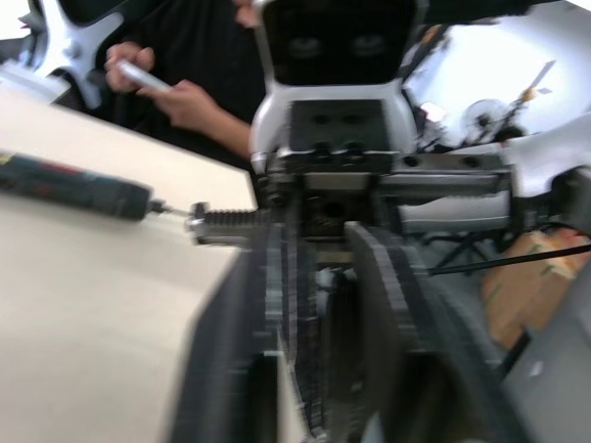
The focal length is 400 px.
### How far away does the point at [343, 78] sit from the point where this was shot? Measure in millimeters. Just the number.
129

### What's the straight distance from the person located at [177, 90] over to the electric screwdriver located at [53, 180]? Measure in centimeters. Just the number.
53.7

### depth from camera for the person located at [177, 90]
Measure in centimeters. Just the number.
84.4

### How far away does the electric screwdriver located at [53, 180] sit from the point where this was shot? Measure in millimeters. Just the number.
364

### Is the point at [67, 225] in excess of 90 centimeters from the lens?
No.

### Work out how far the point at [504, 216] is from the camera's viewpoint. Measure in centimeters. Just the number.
30.0

